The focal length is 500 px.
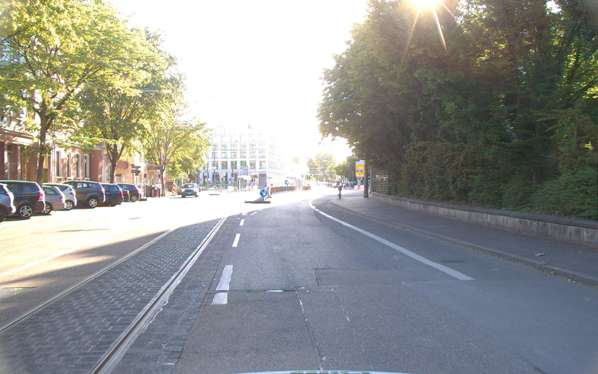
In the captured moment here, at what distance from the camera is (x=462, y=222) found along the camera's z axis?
18.2m

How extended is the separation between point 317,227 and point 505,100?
7.34 metres

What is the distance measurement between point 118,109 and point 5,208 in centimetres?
1809

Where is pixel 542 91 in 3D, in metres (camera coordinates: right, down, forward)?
(7.47, -2.77, 15.78)

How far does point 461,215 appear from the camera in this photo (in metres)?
19.5

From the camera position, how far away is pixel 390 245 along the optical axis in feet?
42.5

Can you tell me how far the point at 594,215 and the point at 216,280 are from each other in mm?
9343

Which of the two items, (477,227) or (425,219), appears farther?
(425,219)

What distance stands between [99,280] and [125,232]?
871 centimetres

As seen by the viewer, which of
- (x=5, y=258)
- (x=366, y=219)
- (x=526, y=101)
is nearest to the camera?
(x=5, y=258)

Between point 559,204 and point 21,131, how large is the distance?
34.7 meters

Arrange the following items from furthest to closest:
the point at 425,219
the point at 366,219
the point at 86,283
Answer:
the point at 366,219 → the point at 425,219 → the point at 86,283

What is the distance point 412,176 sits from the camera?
103 feet

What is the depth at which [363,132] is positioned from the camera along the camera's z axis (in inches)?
1336

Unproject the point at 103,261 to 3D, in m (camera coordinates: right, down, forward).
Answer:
(-4.07, 1.51, 10.21)

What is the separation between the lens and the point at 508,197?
687 inches

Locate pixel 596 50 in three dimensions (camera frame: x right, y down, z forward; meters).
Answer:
(6.77, -2.94, 11.63)

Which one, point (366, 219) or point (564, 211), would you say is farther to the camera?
point (366, 219)

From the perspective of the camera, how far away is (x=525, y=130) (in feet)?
48.2

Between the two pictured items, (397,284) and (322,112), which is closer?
(397,284)

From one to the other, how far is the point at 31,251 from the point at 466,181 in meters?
15.3

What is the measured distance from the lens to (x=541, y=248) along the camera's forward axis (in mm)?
11269

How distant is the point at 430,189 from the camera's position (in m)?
26.0
